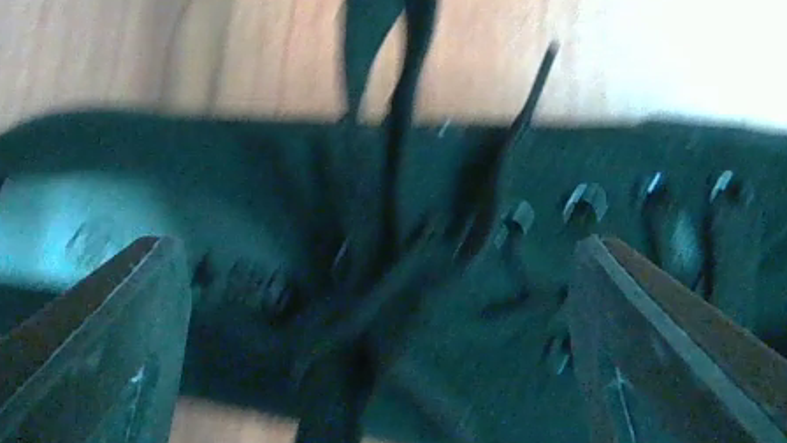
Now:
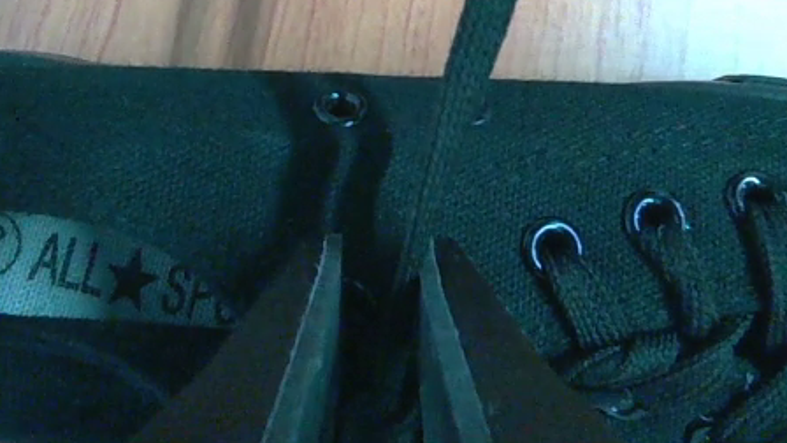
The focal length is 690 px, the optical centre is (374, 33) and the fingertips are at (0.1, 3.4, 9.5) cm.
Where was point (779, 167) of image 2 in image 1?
[671, 172]
